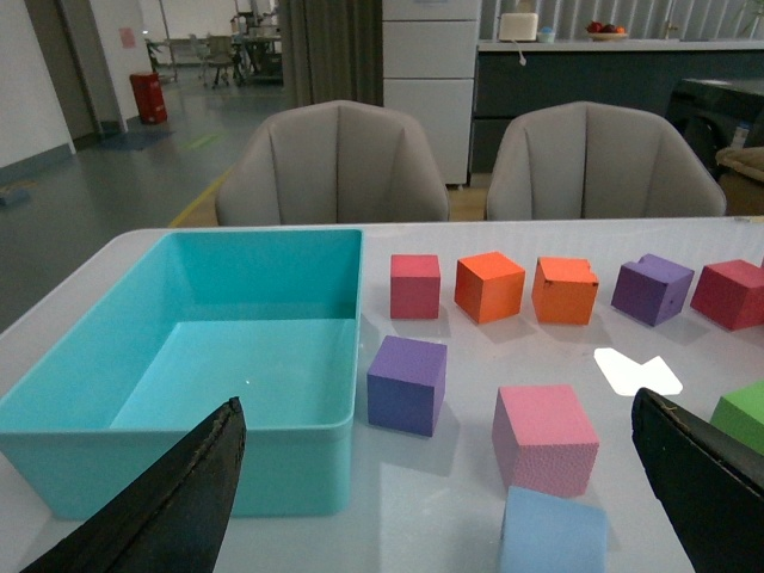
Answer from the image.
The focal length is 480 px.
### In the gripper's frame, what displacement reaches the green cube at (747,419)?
Right 10.6 in, down 7.5 in, forward 7.2 in.

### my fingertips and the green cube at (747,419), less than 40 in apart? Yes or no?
Yes.

